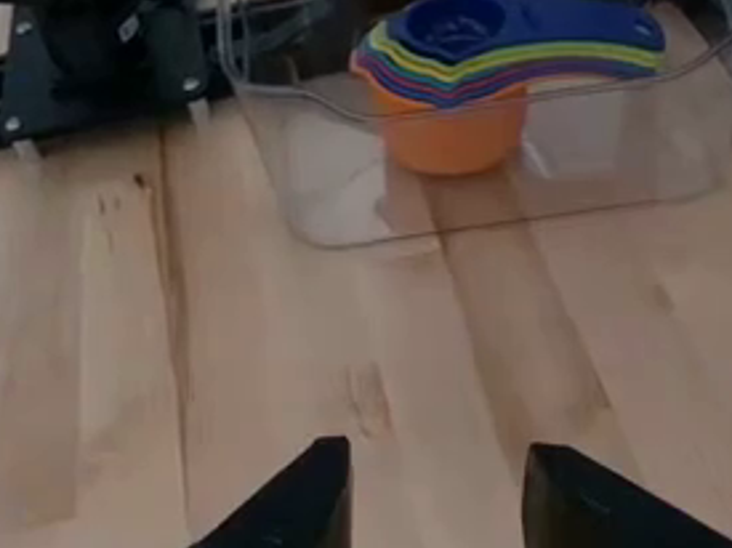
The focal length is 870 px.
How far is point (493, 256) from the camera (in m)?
0.431
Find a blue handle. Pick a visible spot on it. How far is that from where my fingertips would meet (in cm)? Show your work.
Where the fingertips would meet: at (453, 486), depth ≈ 11.0 cm
Blue handle: at (453, 25), depth ≈ 43.2 cm
Forward = object depth − fingertip depth = 43.2 − 11.0 = 32.2 cm
Right of the fingertips ≈ 3.0 cm
Down from the fingertips ≈ -17.5 cm
Straight-line distance = √(forward² + right² + down²) = √(32.2² + 3.0² + (-17.5)²) = 36.8 cm
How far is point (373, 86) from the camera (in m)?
0.443
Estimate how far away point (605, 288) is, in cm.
41.1
